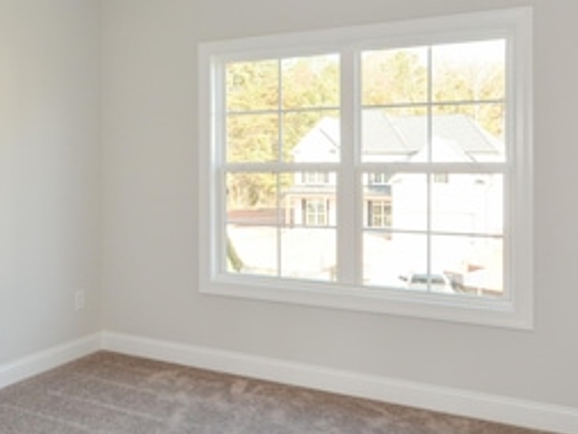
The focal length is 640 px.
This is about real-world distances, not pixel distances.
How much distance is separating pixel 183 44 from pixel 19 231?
5.44 ft

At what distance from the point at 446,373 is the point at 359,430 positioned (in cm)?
64

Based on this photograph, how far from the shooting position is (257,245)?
4.27 m

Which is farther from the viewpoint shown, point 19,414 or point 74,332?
point 74,332

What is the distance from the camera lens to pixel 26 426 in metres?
3.18

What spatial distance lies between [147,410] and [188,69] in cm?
220

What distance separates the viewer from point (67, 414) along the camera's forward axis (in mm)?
3356

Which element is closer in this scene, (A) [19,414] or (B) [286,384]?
(A) [19,414]

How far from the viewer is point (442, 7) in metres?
3.64

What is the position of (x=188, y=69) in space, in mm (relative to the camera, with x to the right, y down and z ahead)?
(-694, -1000, 4244)

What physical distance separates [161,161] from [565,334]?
2.61m

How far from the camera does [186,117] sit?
14.0 feet

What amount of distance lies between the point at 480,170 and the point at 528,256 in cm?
51

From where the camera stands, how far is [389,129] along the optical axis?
12.7 feet

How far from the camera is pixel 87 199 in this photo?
442 cm

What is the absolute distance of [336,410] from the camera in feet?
12.1

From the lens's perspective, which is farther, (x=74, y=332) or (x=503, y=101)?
(x=74, y=332)

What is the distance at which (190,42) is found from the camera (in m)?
4.23

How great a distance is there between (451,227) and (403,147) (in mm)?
524

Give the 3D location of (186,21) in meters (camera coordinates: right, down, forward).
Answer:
(-0.71, -1.33, 4.23)

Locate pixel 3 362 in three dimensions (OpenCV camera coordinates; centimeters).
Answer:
(-176, 89, 372)
